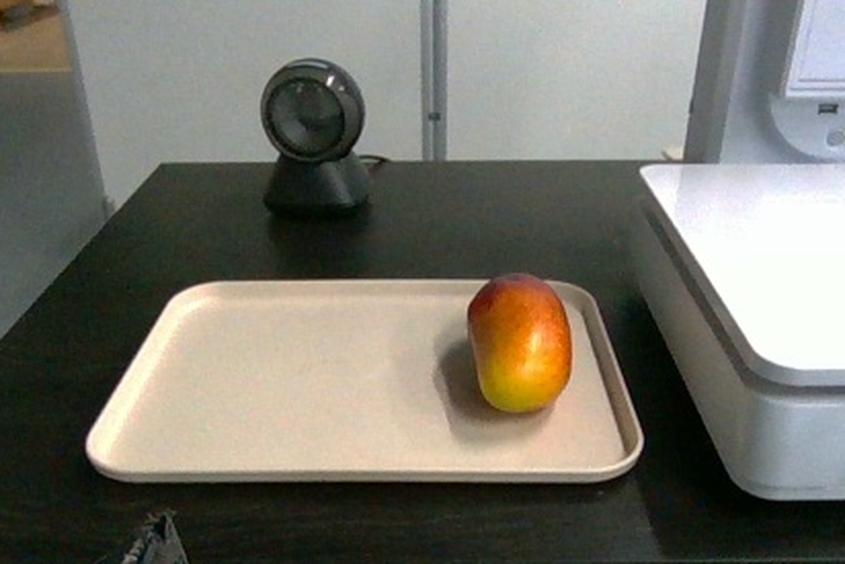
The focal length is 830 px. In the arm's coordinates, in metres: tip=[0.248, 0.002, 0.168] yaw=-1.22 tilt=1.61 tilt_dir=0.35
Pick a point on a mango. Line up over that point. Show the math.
Mango: pixel (519, 341)
Where the gripper would land: below the image
Error right in the image ≈ 0.041 m
Error up in the image ≈ 0.336 m
Image right, in the arm's axes = (cos(yaw), sin(yaw)) = (cos(-1.22), sin(-1.22)) = (0.344, -0.939)
Image up, in the arm's axes = (-sin(yaw), cos(yaw)) = (0.939, 0.344)
Move = error right · image right + error up · image up = 0.041 · (0.344, -0.939) + 0.336 · (0.939, 0.344) = (0.330, 0.077) m
Goal = tip + move = (0.248, 0.002) + (0.330, 0.077) = (0.578, 0.079) m
Distance to move = √(0.330² + 0.077²) = 0.339 m
Already lined up (within 0.02 m)? 0.339 ≥ 0.02, so no
